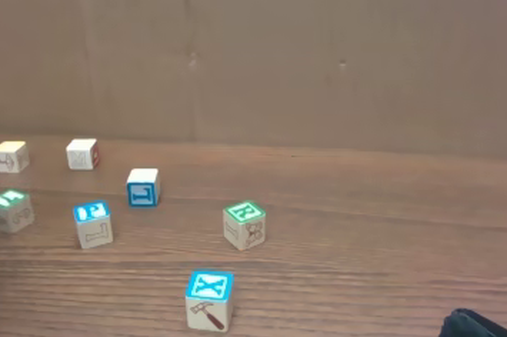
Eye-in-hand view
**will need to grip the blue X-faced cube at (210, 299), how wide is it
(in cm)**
3.0 cm

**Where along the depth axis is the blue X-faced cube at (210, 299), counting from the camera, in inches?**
12.7 in

